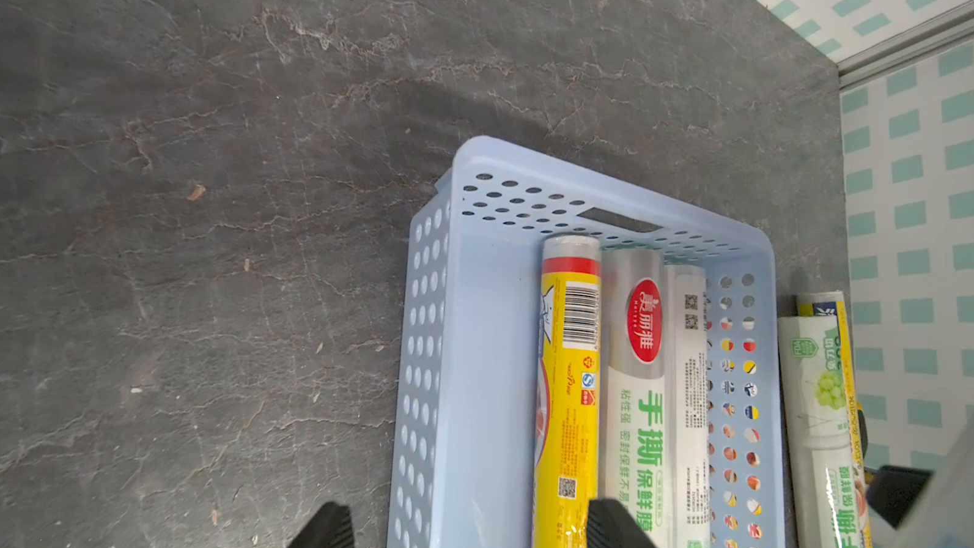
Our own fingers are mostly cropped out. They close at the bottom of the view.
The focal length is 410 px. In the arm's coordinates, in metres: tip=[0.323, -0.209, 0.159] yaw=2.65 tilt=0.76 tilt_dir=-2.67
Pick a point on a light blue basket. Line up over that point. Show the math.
Light blue basket: at (513, 195)
Where the gripper would land: (332, 430)
Gap right in the picture ≈ 0.075 m
Gap up in the picture ≈ 0.115 m
Picture right, in the arm's axes = (cos(yaw), sin(yaw)) = (cos(2.65), sin(2.65)) = (-0.882, 0.472)
Picture up, in the arm's axes = (-sin(yaw), cos(yaw)) = (-0.472, -0.882)
Move = gap right × picture right + gap up × picture up = 0.075 × (-0.882, 0.472) + 0.115 × (-0.472, -0.882) = (-0.120, -0.066) m
Goal = tip + move = (0.323, -0.209) + (-0.120, -0.066) = (0.203, -0.275) m
Length of the move = √((-0.120)² + (-0.066)²) = 0.137 m
Lined up before moving (within 0.02 m)? 0.137 ≥ 0.02, so no
